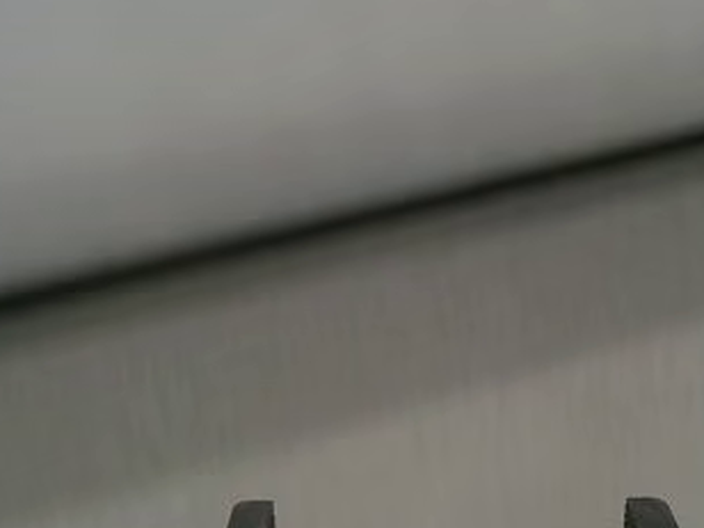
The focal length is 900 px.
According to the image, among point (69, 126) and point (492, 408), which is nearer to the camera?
point (69, 126)

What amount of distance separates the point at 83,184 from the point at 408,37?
183mm

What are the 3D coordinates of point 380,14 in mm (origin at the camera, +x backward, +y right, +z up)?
(-468, 15, 130)

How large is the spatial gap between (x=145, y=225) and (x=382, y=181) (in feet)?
0.416

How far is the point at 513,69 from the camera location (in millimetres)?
486

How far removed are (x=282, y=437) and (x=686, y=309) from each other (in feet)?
0.872

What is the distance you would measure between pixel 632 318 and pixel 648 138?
0.116m

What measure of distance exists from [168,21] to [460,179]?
0.175 m

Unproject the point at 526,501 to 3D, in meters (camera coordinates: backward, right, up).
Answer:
(-0.566, 0.112, -0.151)

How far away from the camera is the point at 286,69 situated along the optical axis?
0.464 m

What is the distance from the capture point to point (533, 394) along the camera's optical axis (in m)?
0.552

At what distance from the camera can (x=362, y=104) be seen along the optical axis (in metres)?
0.475

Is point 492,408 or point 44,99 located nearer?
point 44,99

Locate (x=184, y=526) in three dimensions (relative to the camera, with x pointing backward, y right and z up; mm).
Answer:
(-527, -97, -153)

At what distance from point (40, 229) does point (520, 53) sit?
0.880ft

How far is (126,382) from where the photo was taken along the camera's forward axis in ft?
1.654

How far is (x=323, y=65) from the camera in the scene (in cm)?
46.8

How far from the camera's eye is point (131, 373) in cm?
50.4

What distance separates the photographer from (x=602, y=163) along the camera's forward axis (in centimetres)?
51.2

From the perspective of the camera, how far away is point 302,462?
53.3 cm
